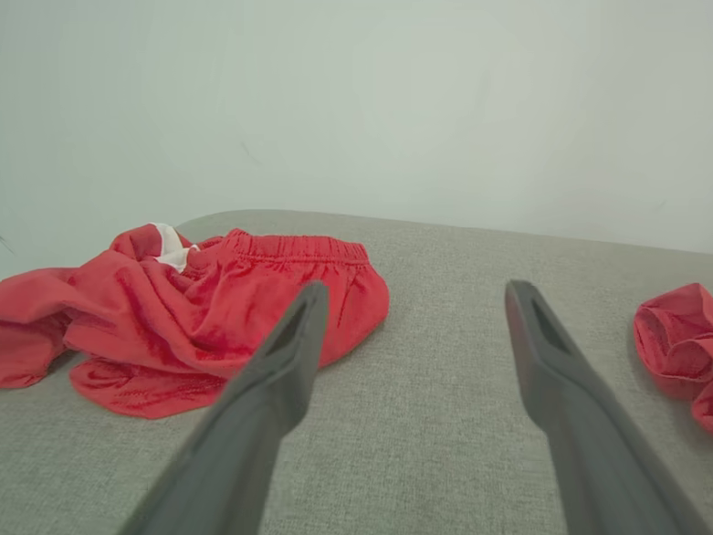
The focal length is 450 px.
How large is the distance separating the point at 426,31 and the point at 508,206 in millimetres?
251

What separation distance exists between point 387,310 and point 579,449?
0.765 ft

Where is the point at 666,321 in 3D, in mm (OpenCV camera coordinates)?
(204, 36, 264)

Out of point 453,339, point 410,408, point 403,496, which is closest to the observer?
point 403,496

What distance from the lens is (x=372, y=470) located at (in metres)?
0.215

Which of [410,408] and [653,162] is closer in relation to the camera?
[410,408]

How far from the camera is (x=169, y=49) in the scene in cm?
61.8

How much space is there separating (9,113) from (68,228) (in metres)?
0.187

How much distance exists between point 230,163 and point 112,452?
1.642ft

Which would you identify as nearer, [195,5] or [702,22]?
[702,22]

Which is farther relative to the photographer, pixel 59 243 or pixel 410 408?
pixel 59 243

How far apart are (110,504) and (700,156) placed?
69.7 cm

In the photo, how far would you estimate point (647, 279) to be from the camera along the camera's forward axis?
0.357 meters

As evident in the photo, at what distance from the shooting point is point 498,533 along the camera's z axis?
0.607 ft

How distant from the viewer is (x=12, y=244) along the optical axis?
82.1cm

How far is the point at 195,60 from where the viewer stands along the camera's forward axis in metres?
0.616

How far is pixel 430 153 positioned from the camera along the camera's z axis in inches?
23.67

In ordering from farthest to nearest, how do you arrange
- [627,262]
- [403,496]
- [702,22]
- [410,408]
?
[702,22]
[627,262]
[410,408]
[403,496]

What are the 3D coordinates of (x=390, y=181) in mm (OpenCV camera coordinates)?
(49, -123, 630)

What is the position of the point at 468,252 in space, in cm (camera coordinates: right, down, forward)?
(10.5, -1.4, 40.4)

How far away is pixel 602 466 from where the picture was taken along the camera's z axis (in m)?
0.061

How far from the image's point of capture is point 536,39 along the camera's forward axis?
51.7 centimetres

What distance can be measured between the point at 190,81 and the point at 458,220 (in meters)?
0.416
